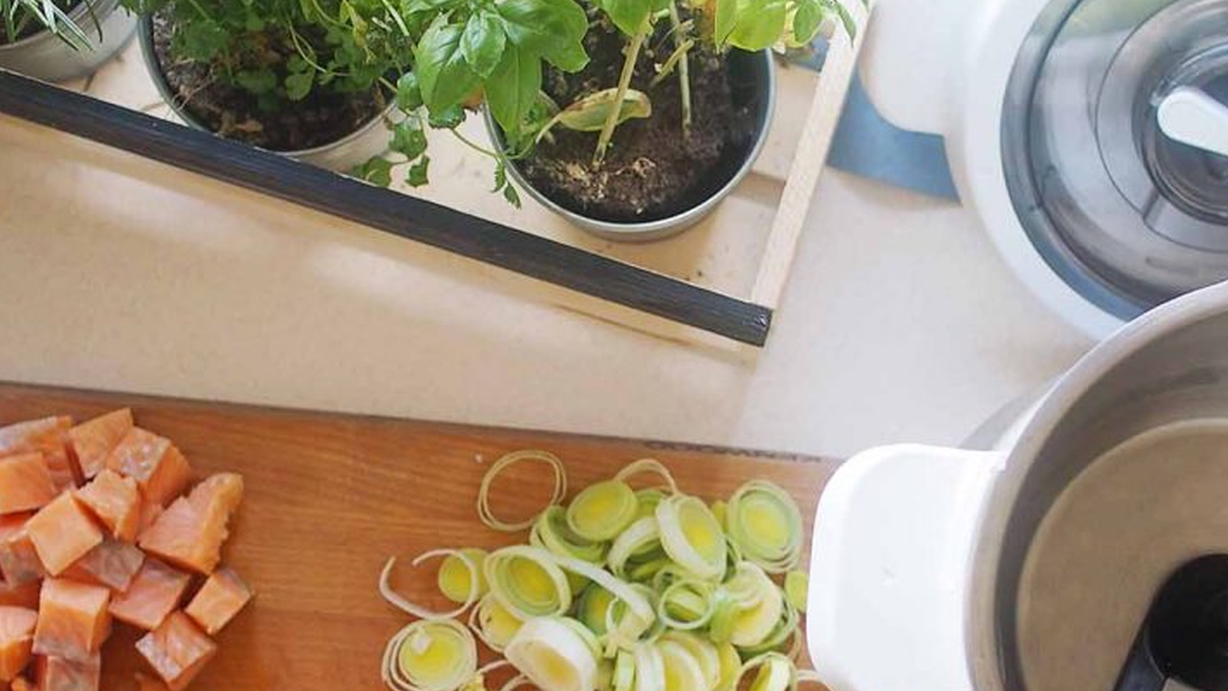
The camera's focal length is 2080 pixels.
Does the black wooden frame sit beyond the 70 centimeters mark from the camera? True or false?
True
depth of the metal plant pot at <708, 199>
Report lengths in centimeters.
91.0 centimeters
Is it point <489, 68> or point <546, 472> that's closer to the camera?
Point <489, 68>
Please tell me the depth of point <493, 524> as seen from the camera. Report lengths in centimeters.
95.7 centimeters
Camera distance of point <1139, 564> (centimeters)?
84.6 centimeters
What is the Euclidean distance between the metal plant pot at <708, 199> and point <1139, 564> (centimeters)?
24.5 centimeters
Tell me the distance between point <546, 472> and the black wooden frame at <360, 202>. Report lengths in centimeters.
15.1 centimeters
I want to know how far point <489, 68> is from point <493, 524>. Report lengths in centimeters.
25.5 centimeters
